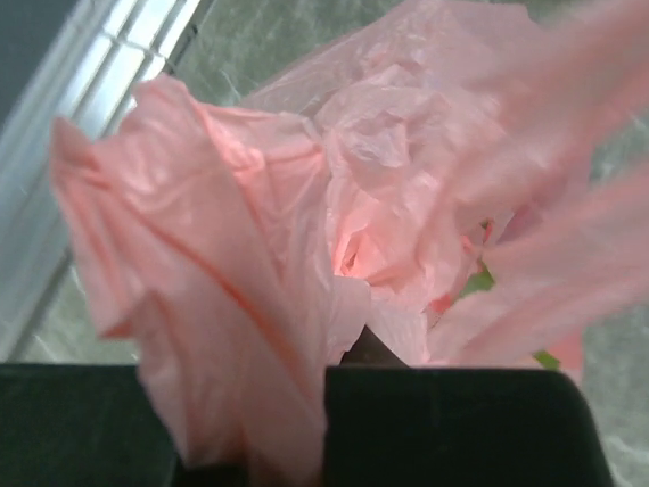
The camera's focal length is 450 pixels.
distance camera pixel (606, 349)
292 millimeters
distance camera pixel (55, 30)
354 millimeters
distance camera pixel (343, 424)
32 millimeters
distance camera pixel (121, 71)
345 millimeters
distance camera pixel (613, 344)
292 millimeters
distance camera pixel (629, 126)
312 millimeters
